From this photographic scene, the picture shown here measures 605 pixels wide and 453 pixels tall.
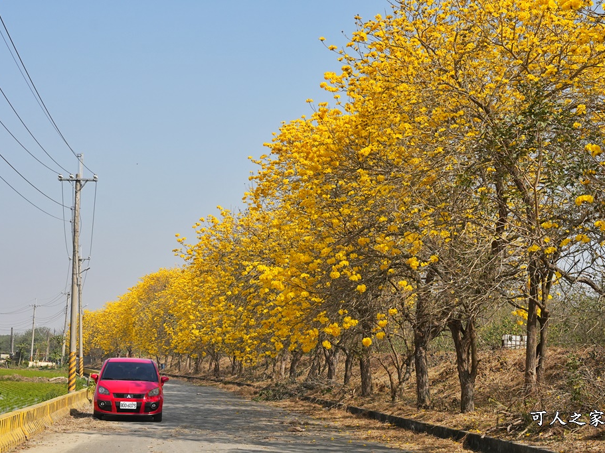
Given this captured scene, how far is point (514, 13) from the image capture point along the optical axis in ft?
39.7

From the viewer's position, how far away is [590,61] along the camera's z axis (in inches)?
451

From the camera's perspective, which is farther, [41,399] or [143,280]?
[143,280]

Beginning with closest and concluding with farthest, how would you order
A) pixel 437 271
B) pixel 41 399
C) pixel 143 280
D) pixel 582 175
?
1. pixel 582 175
2. pixel 437 271
3. pixel 41 399
4. pixel 143 280

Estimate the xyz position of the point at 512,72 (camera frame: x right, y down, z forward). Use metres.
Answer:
(3.63, -2.67, 12.54)

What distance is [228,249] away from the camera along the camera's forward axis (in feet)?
86.9

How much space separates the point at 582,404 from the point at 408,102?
5.68m

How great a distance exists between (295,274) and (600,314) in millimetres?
5569

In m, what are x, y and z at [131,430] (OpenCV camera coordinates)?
(-3.54, 4.22, 14.82)

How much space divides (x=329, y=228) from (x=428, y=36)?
4.19 meters

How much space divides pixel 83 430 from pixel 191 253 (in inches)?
580

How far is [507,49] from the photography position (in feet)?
38.7

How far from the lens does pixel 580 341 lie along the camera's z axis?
15.2m

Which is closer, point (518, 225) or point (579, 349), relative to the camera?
point (518, 225)

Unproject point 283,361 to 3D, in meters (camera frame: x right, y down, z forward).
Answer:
(-1.04, 7.25, 38.77)

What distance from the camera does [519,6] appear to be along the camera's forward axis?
12076 millimetres

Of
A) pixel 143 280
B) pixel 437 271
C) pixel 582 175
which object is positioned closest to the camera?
pixel 582 175

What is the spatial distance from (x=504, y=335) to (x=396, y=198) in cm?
1275

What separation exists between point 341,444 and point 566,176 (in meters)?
6.14

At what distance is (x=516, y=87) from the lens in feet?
41.2

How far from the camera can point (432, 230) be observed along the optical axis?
12.8 m

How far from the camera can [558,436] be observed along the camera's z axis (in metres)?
10.8

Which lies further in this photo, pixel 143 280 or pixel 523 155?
pixel 143 280
